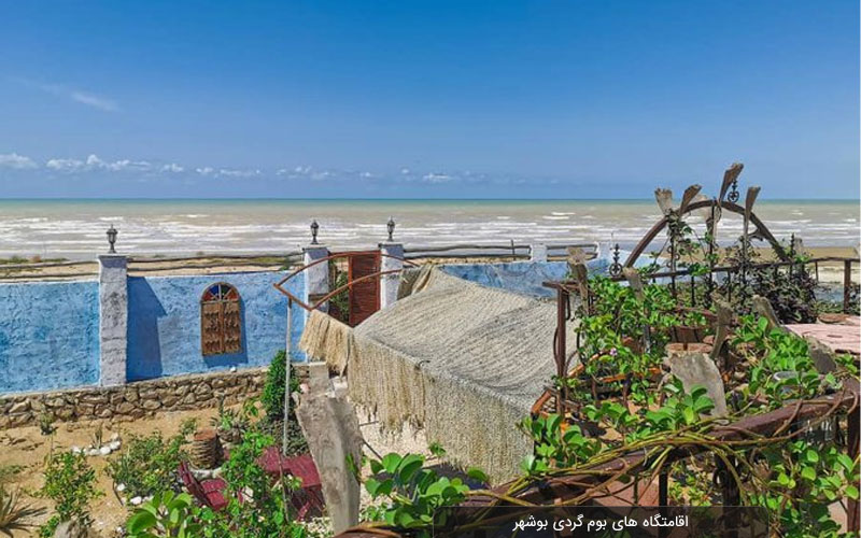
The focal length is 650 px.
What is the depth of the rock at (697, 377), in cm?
167.2
